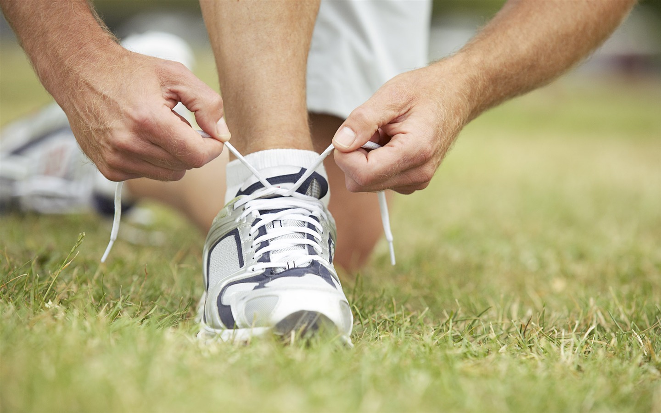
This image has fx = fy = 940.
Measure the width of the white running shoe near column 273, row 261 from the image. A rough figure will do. 10 centimeters
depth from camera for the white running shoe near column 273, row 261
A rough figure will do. 71 centimeters
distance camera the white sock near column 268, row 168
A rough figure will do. 74 centimeters
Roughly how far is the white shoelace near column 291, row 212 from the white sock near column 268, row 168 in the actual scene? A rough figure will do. 4 centimeters
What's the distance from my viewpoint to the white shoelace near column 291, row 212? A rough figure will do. 73 centimeters
